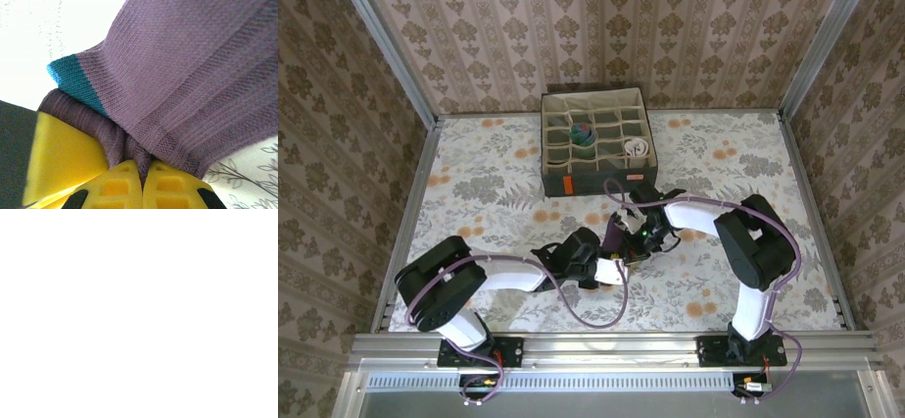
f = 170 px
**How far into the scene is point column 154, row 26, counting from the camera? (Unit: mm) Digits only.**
68

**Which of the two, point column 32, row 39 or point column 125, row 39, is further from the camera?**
point column 32, row 39

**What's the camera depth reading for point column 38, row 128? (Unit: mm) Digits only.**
69

